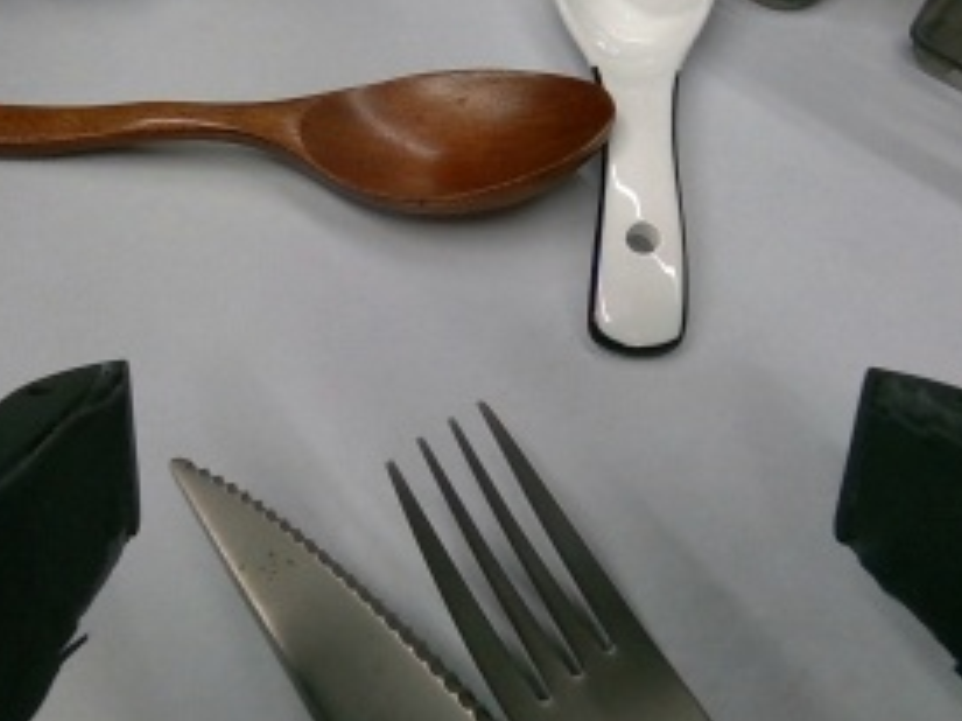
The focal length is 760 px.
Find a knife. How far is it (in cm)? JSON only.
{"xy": [386, 698], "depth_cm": 10.6}
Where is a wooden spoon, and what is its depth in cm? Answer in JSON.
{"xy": [439, 145], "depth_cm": 15.5}
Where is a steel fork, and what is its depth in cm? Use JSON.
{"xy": [603, 698], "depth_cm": 10.5}
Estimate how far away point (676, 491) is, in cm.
12.2
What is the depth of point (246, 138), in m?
0.166
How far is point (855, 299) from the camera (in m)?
0.141
